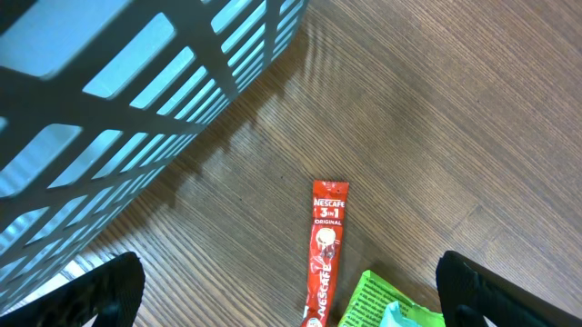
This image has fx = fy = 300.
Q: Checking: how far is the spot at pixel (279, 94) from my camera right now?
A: approximately 0.289 metres
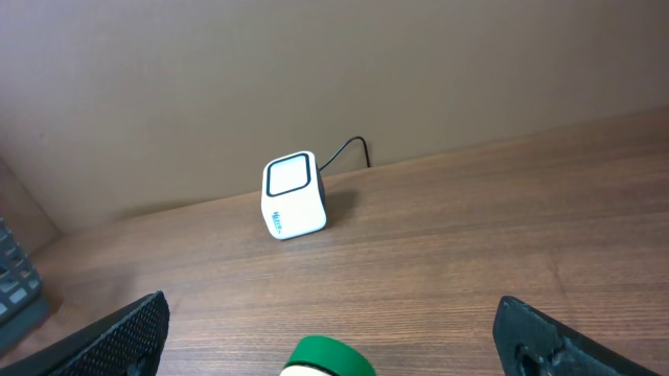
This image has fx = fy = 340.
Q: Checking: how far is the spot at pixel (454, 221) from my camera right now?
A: approximately 0.419 metres
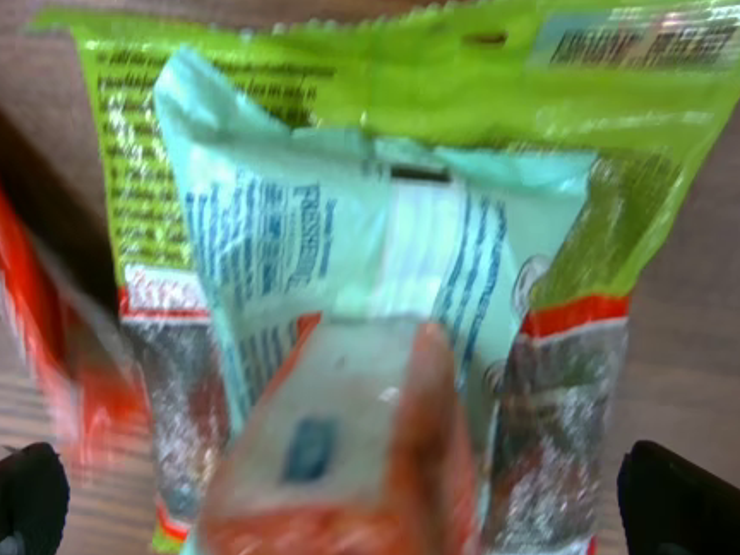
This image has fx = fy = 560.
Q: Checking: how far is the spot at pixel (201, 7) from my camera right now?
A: approximately 0.126 metres
